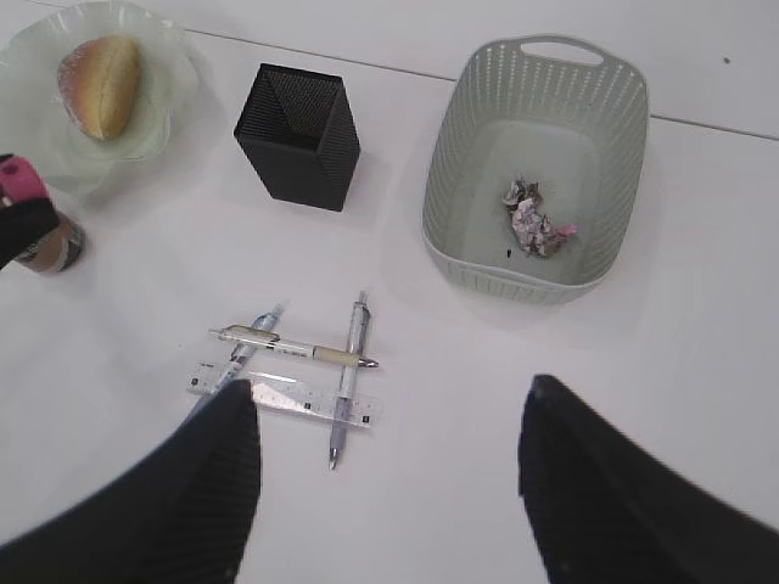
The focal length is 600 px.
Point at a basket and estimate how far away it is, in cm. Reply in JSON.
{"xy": [558, 122], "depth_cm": 56.8}
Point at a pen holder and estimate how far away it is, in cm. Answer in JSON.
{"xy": [296, 134], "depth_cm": 57.9}
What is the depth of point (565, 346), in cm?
50.2
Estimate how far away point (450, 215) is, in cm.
54.9
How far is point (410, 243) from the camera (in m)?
0.549
